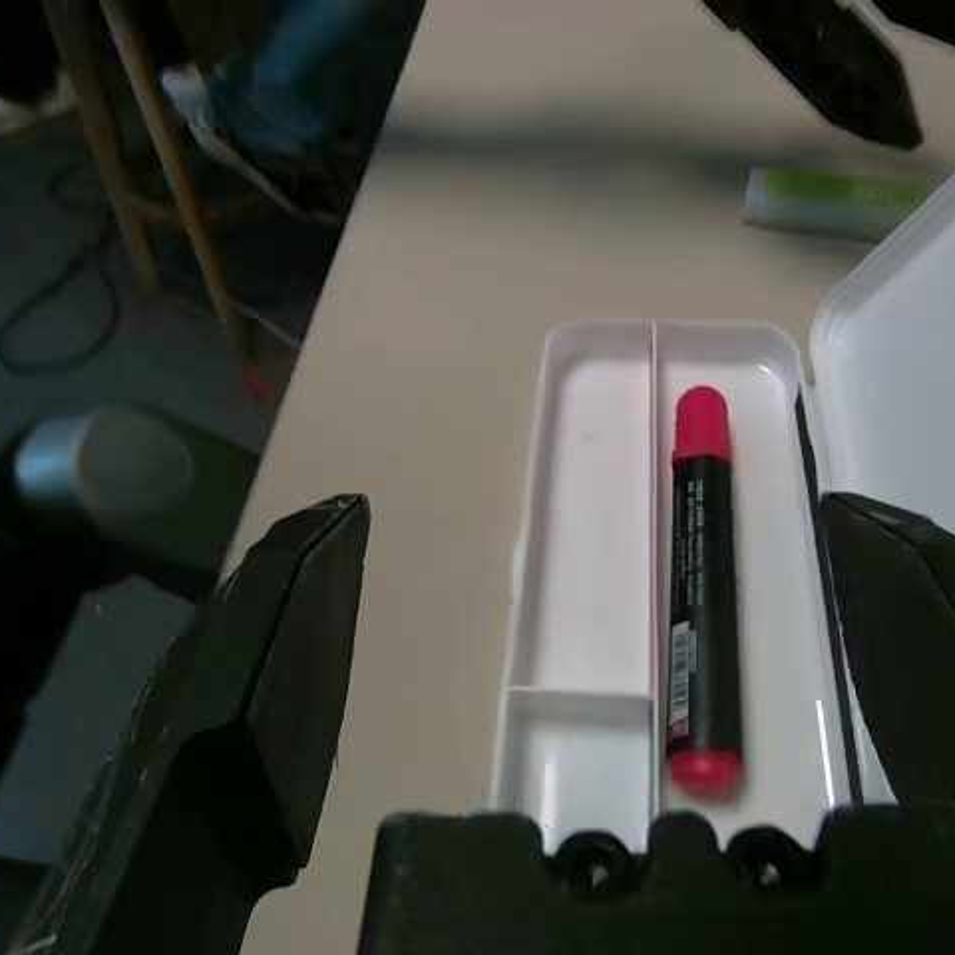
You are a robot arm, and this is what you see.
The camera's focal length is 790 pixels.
Q1. Determine whether the marker near (707, 727) is narrower than 2.8 centimeters.
A1. Yes.

Q2. Give me the range from the camera to the marker near (707, 727).
A2. Estimated at 18.3 centimeters.

